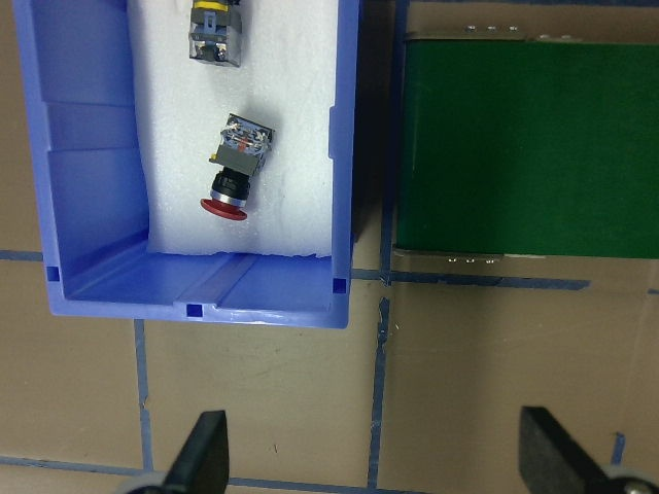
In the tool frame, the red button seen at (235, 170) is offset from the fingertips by nine centimetres left, nine centimetres up and twenty-two centimetres forward.
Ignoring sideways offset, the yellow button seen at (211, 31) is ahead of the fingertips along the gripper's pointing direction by twenty centimetres.
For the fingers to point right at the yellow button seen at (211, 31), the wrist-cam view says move up.
